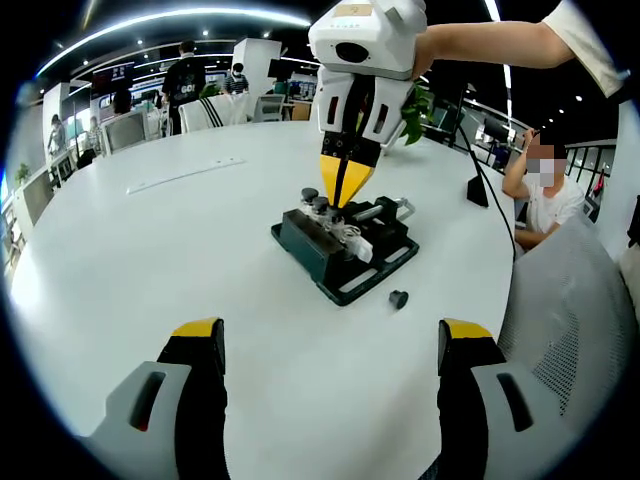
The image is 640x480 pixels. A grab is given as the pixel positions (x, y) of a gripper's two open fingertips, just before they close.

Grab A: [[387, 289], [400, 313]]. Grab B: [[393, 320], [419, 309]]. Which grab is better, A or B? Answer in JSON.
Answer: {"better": "A", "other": "misses"}

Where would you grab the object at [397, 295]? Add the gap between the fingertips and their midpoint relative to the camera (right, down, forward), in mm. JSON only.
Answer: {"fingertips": [[380, 290], [414, 310]], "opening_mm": 41, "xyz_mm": [70, 68, 196]}

